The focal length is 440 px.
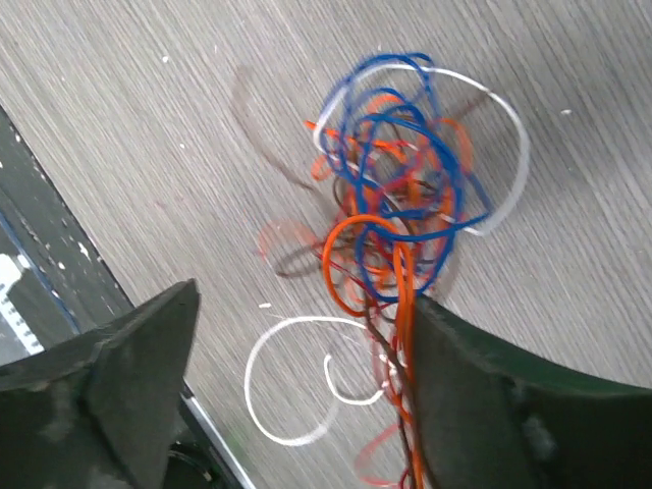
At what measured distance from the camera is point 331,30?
0.222m

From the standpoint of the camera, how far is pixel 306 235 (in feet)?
0.854

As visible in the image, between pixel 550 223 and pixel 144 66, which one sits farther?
pixel 144 66

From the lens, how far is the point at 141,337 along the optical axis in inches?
3.86

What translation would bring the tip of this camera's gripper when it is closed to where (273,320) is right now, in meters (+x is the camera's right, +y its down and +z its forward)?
(-0.024, 0.032, 0.136)

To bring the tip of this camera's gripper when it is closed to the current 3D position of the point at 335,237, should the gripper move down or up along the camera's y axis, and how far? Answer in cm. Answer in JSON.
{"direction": "up", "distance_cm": 2.1}

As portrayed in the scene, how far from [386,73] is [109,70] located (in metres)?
0.169

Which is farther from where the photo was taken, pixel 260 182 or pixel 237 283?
pixel 237 283

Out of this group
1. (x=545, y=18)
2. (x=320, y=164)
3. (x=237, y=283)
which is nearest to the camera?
(x=545, y=18)

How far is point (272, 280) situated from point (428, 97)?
13.9cm

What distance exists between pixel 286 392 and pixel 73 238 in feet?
0.618

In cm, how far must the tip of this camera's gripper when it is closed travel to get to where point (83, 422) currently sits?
8.4

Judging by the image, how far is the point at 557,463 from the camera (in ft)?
0.202

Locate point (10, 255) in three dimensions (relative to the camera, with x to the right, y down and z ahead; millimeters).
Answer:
(-244, 8, 327)

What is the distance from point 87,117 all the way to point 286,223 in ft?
0.488

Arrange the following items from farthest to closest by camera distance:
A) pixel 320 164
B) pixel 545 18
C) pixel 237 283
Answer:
pixel 237 283 > pixel 320 164 > pixel 545 18

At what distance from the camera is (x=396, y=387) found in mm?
276

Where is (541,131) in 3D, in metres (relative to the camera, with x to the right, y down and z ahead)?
(0.101, -0.053, 0.211)

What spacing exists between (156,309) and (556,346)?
0.214m

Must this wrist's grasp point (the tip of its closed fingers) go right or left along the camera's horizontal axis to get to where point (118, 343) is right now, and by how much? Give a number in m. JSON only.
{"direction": "left", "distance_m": 0.033}

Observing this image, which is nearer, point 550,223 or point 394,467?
point 550,223

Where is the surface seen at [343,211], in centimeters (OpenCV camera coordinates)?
(1.0, -1.9, 24.9)

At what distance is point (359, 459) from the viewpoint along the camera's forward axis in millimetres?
301

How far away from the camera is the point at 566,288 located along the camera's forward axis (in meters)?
0.230

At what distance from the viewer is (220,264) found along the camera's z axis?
283 mm

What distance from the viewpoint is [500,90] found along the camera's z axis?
0.211 m

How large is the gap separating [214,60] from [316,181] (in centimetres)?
8.8
